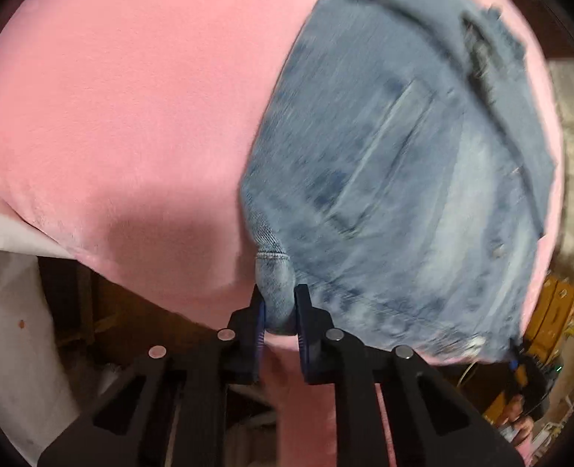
What's the range from the camera to the spot at [215, 105] in inches? Answer: 4.6 inches
Who's closer to the camera, the spot at [302, 74] or the spot at [431, 232]? Answer: the spot at [302, 74]
Using depth, how far is the spot at [302, 74] from the spot at [145, 203] in inches? Answer: 5.0 inches
Depth of the spot at [104, 137] from the viewer in inches? Answer: 4.2 inches
Range to the spot at [325, 185] in inches? Answer: 5.3 inches
What depth would a depth sensor at the camera report for the spot at [145, 203] in inches? Answer: 4.9 inches
Depth of the spot at [144, 151] from the viewer in inches? Answer: 4.6 inches
